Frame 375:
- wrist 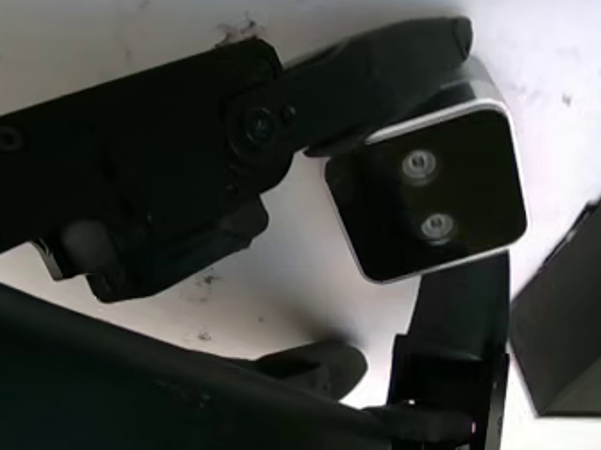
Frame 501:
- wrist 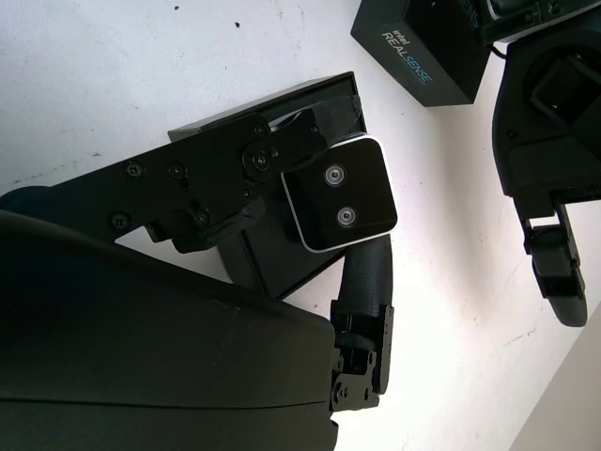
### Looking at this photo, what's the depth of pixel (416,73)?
Approx. 0.230 metres.

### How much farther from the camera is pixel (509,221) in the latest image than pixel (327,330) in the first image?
0.158 metres.

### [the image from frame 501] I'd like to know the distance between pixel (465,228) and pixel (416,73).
Approx. 0.164 metres.

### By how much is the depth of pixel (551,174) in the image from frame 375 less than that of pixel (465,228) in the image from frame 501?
0.151 metres.

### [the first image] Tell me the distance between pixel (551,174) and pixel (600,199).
Approx. 0.021 metres.

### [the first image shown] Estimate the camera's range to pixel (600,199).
Approx. 0.196 metres.

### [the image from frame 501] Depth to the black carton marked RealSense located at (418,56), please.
Approx. 0.214 metres.

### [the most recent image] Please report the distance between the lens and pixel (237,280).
Approx. 0.189 metres.

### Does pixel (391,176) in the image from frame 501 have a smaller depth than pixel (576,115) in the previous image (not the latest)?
No.

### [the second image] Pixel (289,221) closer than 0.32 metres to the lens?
Yes.

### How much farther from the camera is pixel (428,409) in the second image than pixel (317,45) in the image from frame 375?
0.206 metres.

